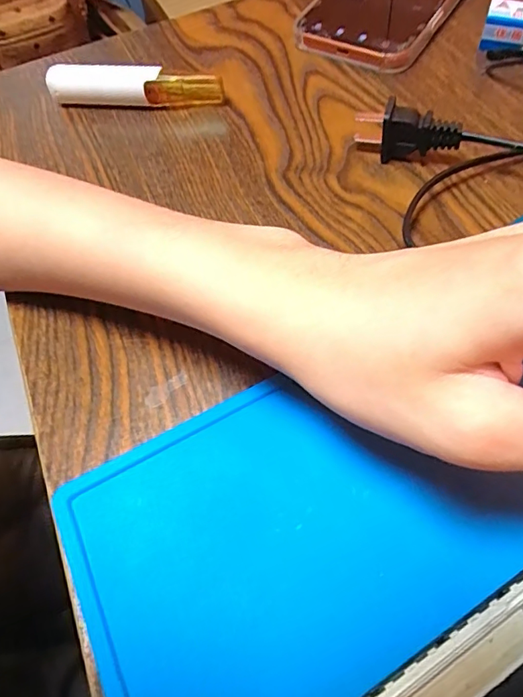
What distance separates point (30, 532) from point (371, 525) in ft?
1.089

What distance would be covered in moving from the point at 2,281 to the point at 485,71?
289 mm

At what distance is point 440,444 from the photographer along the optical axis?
119mm

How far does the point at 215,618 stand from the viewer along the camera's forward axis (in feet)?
0.555

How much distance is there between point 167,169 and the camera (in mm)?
271

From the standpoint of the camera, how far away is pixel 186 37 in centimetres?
33.5

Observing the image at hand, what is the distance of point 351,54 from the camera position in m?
0.300

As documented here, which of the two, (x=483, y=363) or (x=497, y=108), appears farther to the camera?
(x=497, y=108)

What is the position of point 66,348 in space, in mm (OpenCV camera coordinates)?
(-84, 0, 223)

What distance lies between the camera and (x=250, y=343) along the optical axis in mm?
152

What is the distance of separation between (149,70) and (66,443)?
215 millimetres

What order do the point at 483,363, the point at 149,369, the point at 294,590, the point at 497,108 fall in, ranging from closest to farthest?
the point at 483,363 < the point at 294,590 < the point at 149,369 < the point at 497,108

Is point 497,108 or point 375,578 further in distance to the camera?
point 497,108

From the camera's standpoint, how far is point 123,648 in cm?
16.7

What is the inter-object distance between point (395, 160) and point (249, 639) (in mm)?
224

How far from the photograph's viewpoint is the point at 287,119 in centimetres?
28.5

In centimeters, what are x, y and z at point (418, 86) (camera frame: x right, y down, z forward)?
(9.4, -15.7, 28.9)

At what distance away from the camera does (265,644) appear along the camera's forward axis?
0.538 feet

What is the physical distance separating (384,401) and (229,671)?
0.333ft

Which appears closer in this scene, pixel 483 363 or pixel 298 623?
pixel 483 363

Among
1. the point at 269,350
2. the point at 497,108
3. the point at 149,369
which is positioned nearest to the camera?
the point at 269,350

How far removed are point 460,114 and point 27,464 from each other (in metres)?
0.399

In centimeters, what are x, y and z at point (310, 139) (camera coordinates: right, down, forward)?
(2.7, -11.6, 27.3)
